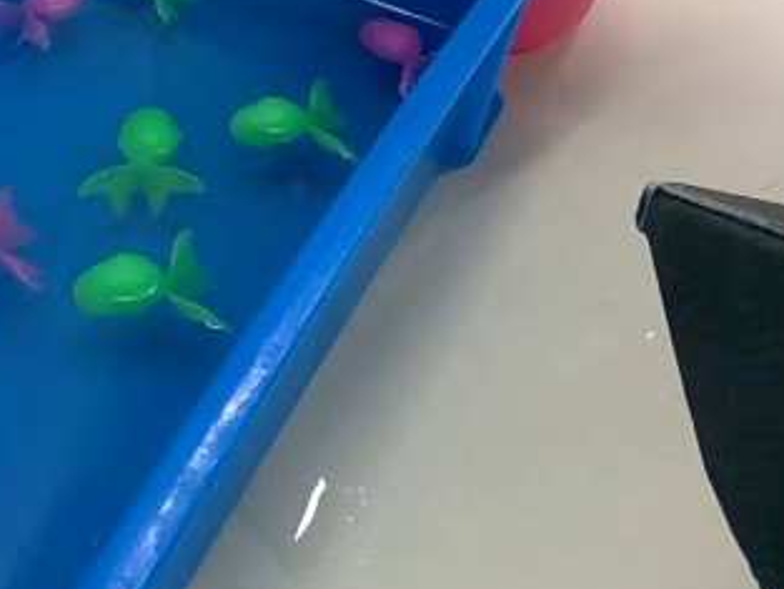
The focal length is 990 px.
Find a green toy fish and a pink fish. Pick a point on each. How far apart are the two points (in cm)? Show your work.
Green toy fish: pixel (149, 139), depth ≈ 32.0 cm
Pink fish: pixel (53, 1), depth ≈ 36.2 cm
Difference in the image plane ≈ 6.8 cm
Depth difference = 36.2 - 32.0 = 4.2 cm
Distance = √(difference in the image plane² + depth difference²) = √(6.8² + 4.2²) = 8.0 cm
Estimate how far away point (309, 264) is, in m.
0.216
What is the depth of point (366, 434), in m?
0.279
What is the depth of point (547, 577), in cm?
25.5
